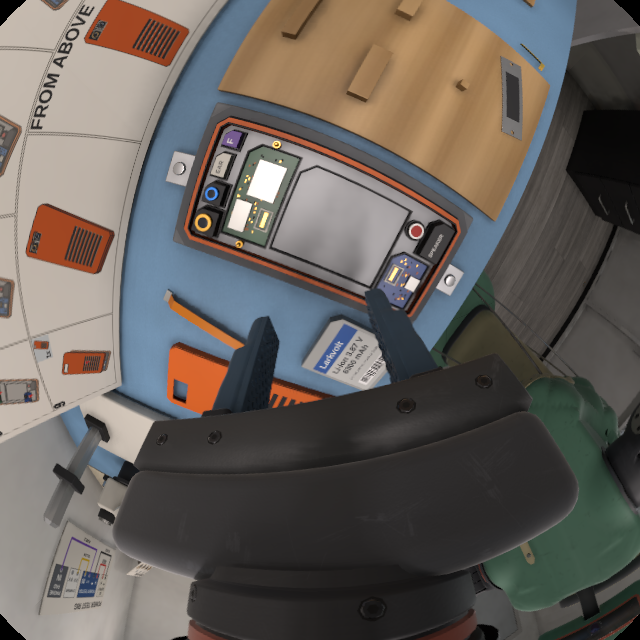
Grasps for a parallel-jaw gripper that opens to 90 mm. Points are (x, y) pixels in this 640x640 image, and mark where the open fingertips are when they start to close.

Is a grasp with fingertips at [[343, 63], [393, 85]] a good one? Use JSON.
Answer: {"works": true}

